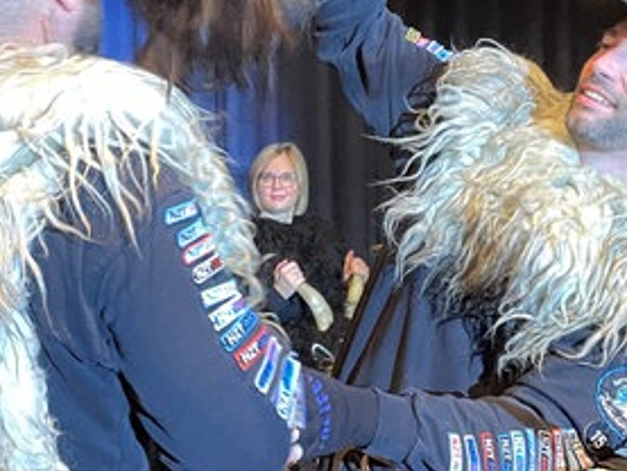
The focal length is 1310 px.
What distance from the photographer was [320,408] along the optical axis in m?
1.40

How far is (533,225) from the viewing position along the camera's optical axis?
1.76 metres

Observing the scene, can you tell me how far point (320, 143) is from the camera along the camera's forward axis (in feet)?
15.3

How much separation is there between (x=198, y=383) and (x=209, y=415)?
36 millimetres

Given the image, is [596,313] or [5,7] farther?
[596,313]

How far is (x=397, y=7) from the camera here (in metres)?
4.74

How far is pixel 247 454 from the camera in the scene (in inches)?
48.8

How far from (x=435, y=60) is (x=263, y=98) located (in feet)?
7.33

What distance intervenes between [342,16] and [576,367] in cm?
65

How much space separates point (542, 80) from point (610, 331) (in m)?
0.48

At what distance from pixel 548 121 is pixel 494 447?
0.52 meters

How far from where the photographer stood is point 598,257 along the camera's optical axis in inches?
68.7

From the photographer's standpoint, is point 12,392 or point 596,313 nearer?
point 12,392

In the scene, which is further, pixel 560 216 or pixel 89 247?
pixel 560 216

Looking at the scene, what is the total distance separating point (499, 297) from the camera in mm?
1823

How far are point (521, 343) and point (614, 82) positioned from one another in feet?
1.26

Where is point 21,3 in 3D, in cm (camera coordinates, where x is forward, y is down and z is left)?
(121, -22, 27)

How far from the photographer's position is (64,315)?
1167 mm

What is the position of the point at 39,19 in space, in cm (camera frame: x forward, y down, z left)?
(122, -21, 26)

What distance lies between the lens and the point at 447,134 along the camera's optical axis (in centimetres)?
192

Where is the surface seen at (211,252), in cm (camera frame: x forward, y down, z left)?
(122, 2, 10)
